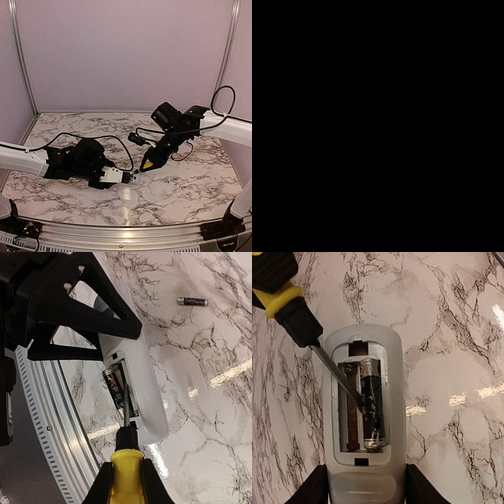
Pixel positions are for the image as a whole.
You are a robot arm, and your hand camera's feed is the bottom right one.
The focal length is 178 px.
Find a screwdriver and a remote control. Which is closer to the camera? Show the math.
Screwdriver: pixel (293, 310), depth ≈ 6.0 cm
Remote control: pixel (395, 409), depth ≈ 8.5 cm
Comparison: 6.0 < 8.5
Answer: screwdriver
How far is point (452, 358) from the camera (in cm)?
16.4
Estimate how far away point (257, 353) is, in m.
0.451
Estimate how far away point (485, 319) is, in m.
0.145
